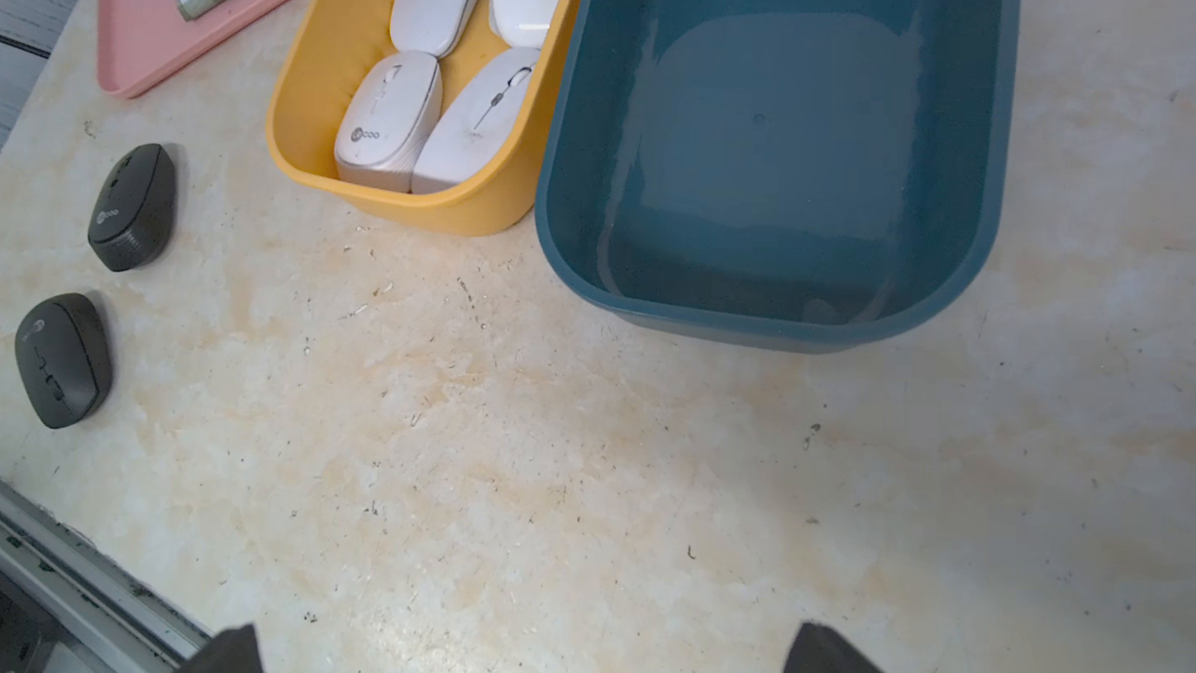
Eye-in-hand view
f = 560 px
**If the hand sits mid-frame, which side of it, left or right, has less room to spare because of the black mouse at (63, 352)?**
left

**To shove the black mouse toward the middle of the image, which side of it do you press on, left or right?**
left

